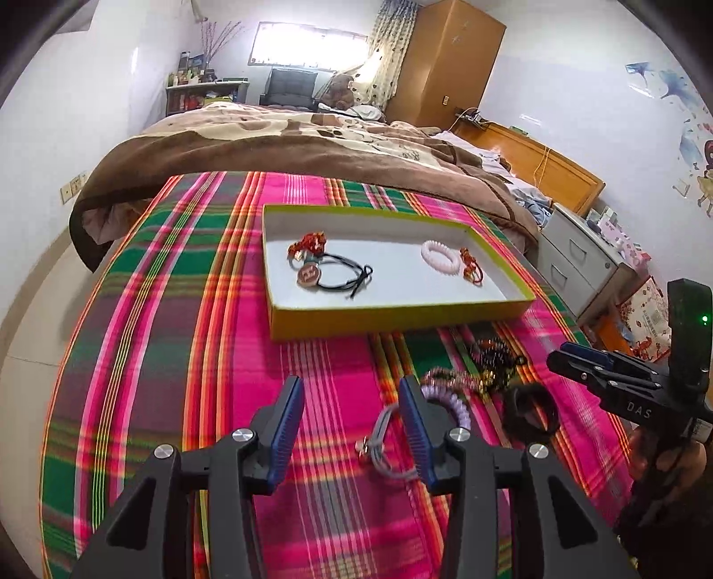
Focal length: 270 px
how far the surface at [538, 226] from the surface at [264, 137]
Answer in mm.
~1172 mm
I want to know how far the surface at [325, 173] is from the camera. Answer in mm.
682 mm from the camera.
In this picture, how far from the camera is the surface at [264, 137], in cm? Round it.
Estimated at 68 cm.
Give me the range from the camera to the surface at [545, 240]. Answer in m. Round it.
The depth is 0.95 m.
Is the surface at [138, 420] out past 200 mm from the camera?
no
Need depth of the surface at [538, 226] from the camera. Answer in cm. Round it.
Close to 100 cm.
